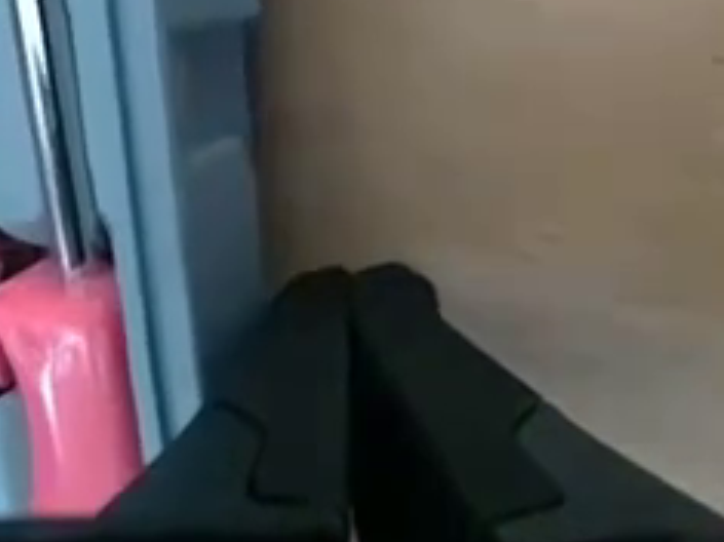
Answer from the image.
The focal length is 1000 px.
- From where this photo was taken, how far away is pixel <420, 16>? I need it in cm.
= 9.0
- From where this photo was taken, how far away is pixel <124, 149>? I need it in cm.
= 9.1
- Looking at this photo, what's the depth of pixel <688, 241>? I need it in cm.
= 8.6
